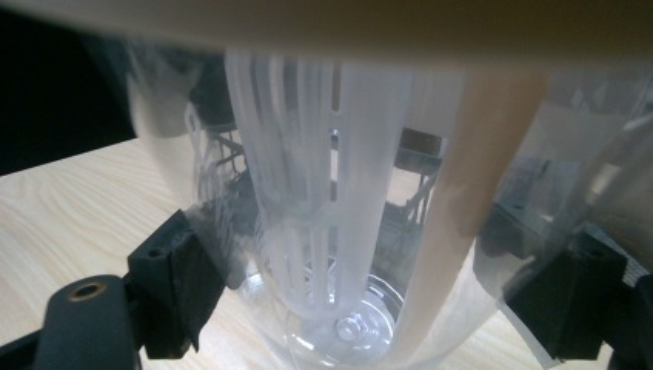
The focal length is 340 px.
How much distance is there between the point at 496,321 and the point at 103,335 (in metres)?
0.271

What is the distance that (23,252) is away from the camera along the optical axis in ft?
1.006

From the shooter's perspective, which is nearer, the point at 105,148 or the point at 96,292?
the point at 96,292

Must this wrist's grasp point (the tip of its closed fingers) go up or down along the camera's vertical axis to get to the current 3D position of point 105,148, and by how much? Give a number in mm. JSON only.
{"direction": "up", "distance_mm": 65}

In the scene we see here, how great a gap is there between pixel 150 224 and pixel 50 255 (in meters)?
0.085

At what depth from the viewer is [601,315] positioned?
66 millimetres

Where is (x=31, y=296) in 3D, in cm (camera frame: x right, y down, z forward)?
(-23.3, 8.8, 26.3)

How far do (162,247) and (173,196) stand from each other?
36.0 centimetres

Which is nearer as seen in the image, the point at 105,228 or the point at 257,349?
the point at 257,349

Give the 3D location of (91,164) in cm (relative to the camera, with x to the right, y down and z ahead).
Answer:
(-32.6, -3.0, 46.2)

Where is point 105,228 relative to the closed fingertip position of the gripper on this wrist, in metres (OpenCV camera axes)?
(-0.234, 0.036, 0.227)

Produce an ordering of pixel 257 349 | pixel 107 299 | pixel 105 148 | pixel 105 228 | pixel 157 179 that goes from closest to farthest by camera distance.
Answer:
pixel 107 299 → pixel 257 349 → pixel 105 228 → pixel 157 179 → pixel 105 148

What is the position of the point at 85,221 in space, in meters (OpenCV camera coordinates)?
(-0.252, 0.037, 0.349)

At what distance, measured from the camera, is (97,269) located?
0.951ft

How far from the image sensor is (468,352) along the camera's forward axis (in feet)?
0.748

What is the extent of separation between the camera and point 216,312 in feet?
0.834

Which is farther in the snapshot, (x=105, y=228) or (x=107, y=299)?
(x=105, y=228)

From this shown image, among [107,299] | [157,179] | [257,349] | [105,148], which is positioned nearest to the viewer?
[107,299]

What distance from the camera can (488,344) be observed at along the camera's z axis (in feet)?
0.766

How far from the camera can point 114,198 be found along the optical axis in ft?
1.277

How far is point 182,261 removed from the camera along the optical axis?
0.226 feet

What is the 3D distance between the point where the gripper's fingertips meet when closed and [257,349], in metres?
0.165

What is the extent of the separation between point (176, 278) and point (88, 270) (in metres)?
0.289

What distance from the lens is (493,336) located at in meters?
0.238

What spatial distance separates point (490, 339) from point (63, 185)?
0.488 meters

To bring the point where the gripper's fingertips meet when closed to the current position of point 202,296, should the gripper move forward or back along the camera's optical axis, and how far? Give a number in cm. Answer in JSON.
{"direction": "back", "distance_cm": 3.5}
